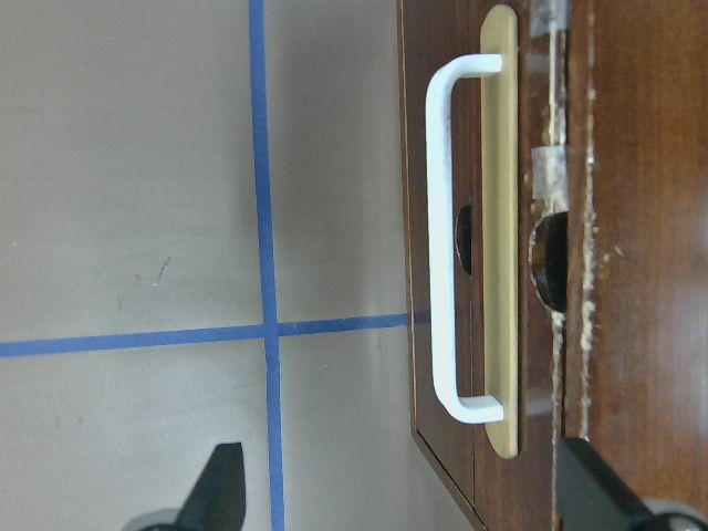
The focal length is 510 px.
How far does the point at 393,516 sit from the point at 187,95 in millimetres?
360

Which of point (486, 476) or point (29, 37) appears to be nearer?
point (486, 476)

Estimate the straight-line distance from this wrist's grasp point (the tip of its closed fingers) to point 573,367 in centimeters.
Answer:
7.9

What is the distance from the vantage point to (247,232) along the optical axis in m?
0.365

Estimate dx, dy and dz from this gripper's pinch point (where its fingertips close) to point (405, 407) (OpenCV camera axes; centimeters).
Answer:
(2.7, 5.5, 25.2)

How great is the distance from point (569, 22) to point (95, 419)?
369mm

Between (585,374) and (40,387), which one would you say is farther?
(40,387)

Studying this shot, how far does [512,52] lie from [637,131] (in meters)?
0.063

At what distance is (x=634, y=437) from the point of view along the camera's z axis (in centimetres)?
19.9

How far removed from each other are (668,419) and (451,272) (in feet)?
0.338

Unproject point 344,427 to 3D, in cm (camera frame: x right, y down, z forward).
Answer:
(-1.0, 12.6, 40.3)

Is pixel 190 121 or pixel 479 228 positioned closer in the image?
pixel 479 228

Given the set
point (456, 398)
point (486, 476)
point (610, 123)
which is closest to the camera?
point (610, 123)

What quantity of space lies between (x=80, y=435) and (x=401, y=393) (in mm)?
235

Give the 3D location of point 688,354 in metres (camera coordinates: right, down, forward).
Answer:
(0.129, 0.034, 0.199)

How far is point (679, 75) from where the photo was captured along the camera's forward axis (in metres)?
0.179

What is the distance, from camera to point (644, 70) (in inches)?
6.89

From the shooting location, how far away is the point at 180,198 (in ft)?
1.153

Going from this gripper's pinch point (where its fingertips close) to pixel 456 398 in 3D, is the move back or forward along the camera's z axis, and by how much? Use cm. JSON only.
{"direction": "forward", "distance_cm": 7.7}

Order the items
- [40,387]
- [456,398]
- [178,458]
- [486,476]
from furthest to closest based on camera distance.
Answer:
[178,458], [40,387], [486,476], [456,398]

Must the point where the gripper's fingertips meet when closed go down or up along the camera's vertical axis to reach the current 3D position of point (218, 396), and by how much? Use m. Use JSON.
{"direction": "down", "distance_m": 0.037}

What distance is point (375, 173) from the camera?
379mm

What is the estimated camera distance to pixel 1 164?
32.5 cm

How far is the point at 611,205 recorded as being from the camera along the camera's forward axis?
180 mm

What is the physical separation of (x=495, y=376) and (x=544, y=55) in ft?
0.458

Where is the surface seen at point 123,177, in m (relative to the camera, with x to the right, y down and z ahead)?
(-0.156, -0.060, 0.342)

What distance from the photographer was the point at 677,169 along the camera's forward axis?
0.184 metres
